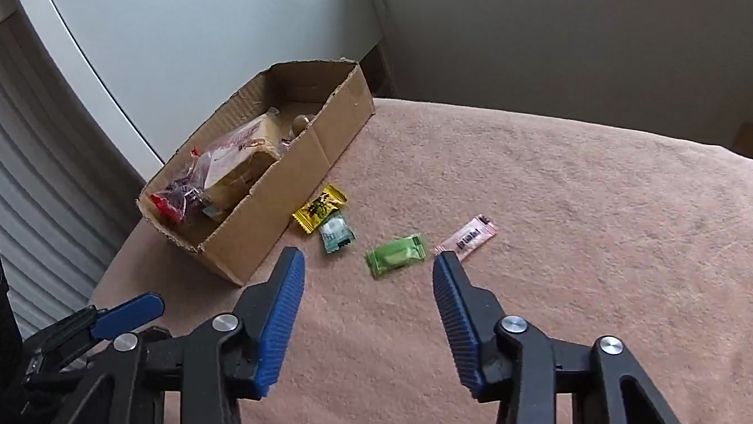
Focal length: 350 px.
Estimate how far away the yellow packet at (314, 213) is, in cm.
33.0
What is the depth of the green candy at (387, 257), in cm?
26.8
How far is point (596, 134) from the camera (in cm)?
27.1
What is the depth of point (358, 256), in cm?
27.2
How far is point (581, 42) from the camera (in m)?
0.582
